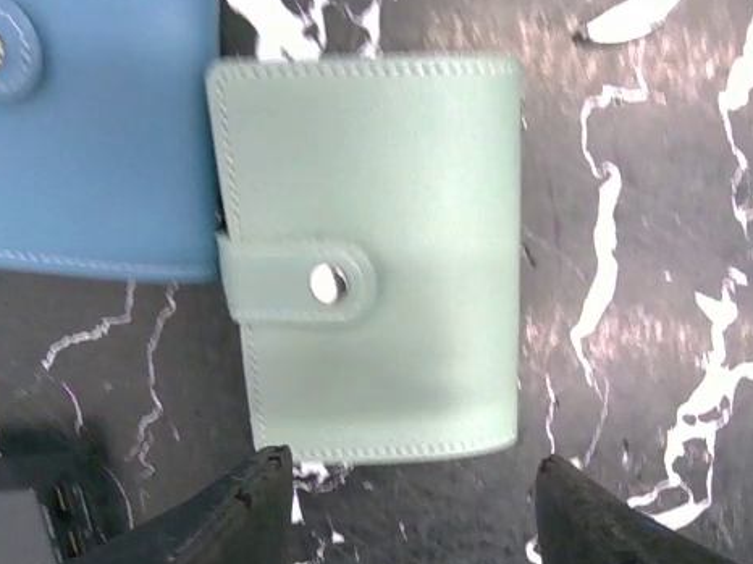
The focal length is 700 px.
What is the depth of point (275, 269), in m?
0.17
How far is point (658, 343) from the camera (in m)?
0.21
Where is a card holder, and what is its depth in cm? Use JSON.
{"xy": [365, 143], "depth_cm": 16.6}
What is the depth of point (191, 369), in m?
0.21
